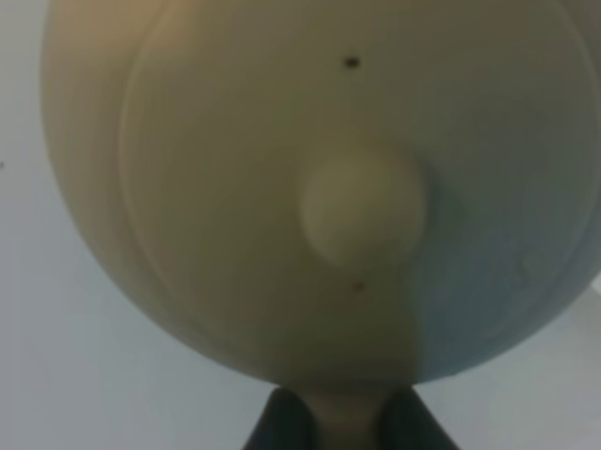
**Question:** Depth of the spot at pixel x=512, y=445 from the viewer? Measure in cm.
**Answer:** 29.4 centimetres.

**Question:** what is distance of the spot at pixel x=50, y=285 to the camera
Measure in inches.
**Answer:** 9.5 inches.

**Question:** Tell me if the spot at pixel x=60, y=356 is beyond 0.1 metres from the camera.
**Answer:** Yes.

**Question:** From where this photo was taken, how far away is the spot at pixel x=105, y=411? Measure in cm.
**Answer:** 26.5 centimetres.

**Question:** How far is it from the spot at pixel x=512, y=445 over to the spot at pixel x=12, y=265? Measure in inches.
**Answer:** 7.8 inches.

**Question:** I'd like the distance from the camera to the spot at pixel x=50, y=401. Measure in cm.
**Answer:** 26.3 centimetres.

